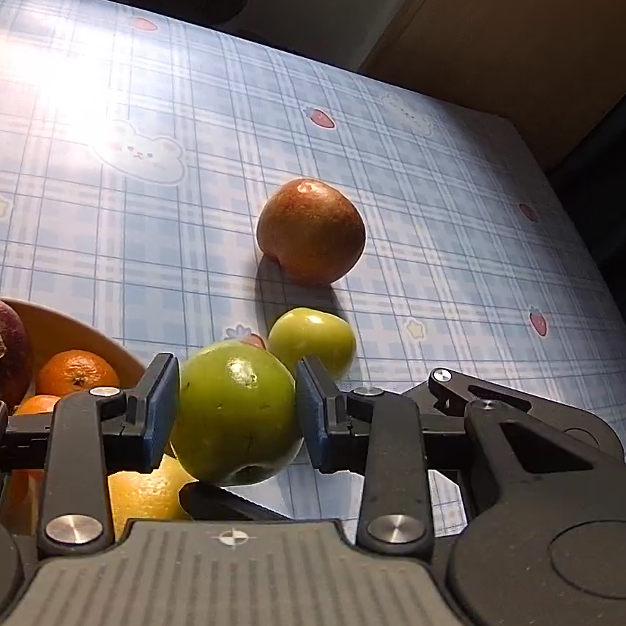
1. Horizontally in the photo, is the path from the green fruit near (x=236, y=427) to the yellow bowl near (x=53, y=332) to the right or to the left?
Left.
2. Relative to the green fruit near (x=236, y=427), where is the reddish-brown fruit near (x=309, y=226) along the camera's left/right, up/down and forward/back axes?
Right by 4.2 cm, up by 5.8 cm and forward by 16.6 cm.
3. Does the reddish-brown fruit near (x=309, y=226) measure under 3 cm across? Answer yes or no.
No.
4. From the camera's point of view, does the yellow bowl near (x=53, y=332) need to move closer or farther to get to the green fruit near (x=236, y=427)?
Closer.
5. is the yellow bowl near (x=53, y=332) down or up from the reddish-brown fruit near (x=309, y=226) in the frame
Down.
